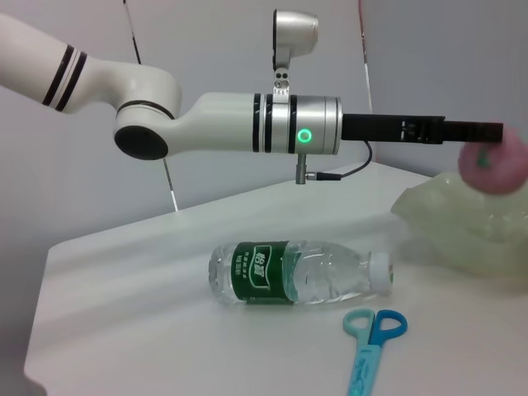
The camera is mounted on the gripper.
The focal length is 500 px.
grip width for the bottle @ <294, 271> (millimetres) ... 61
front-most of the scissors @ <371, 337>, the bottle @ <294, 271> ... scissors
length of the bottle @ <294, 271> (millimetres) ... 184
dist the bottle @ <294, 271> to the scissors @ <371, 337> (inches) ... 4
